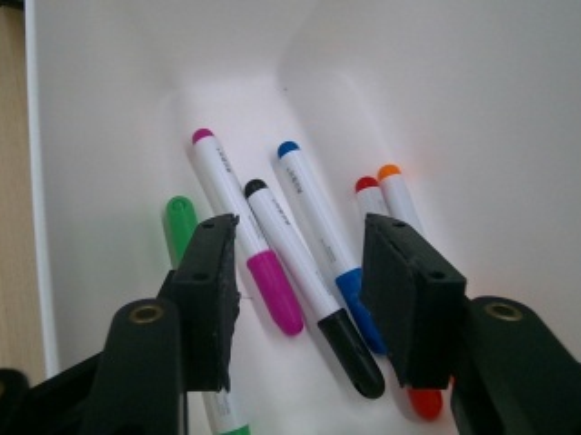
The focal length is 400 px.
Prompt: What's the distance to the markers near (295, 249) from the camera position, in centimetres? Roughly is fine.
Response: 22 cm.

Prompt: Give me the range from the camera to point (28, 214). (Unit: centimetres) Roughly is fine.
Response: 22 cm.

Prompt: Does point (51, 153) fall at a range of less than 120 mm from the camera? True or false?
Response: True.

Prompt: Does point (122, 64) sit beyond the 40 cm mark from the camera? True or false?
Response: False.

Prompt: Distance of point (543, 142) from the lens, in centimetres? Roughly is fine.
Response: 17 cm.

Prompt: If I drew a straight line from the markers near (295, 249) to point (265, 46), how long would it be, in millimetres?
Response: 139 mm.

